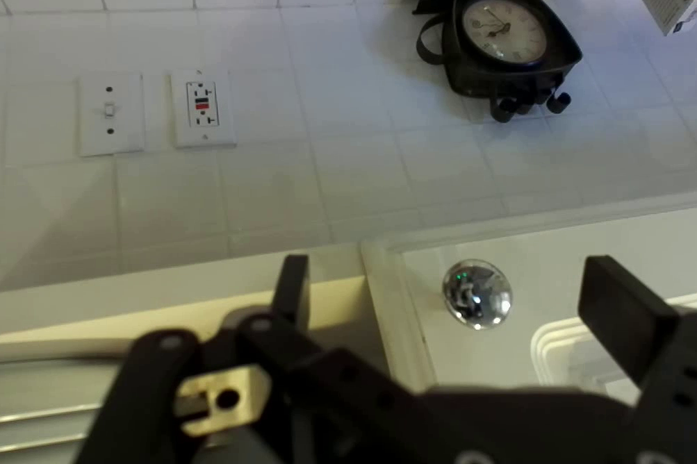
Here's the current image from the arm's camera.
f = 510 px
How wide is the round shiny cabinet knob, so I know how far to open the claw?

2.8cm

Say which is nearer to the lens: the black clock or the round shiny cabinet knob.

the round shiny cabinet knob

Tell me the distance from the viewpoint to the closed white cabinet door.

24.1cm

